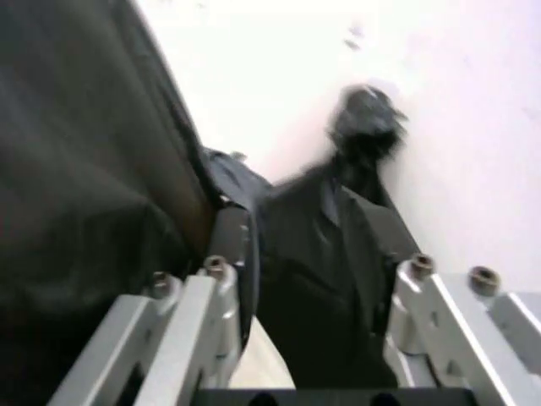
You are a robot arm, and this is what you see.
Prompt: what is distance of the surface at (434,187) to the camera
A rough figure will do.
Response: Maybe 300 millimeters.

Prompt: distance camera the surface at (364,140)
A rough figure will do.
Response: Estimated at 294 millimeters.

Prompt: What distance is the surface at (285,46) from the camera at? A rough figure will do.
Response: The camera is 395 millimeters from the surface at (285,46).

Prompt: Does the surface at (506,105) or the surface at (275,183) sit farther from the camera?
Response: I'd go with the surface at (275,183).

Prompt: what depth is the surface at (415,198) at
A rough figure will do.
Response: About 308 millimeters.

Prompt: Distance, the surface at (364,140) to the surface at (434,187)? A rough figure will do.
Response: Approximately 87 millimeters.

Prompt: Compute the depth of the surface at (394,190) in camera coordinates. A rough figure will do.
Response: Maybe 319 millimeters.

